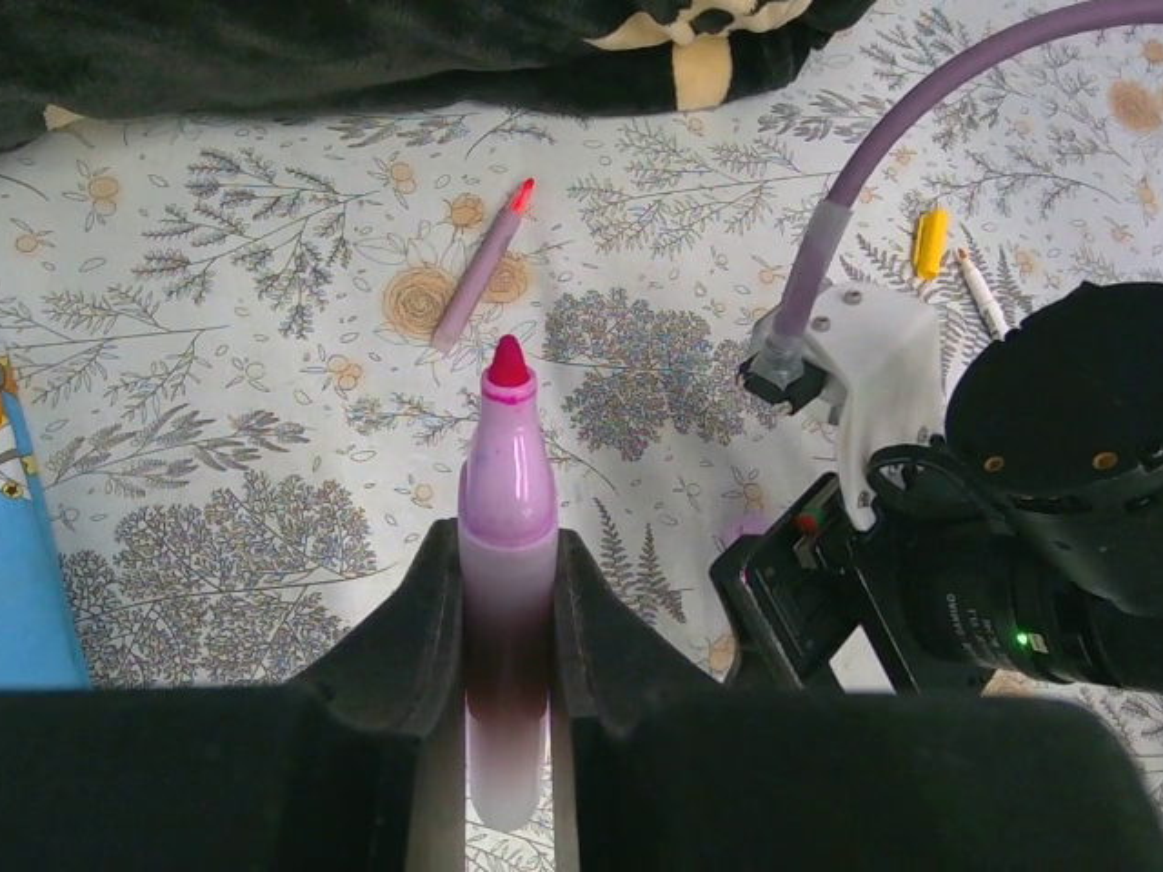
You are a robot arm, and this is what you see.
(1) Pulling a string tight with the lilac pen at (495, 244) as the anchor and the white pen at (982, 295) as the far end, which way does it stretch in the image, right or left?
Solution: right
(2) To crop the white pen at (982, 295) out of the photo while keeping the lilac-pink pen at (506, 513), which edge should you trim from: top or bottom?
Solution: top
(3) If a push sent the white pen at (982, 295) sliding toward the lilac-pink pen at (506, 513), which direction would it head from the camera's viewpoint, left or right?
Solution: left
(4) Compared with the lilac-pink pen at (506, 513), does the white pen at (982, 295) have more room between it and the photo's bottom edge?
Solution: yes
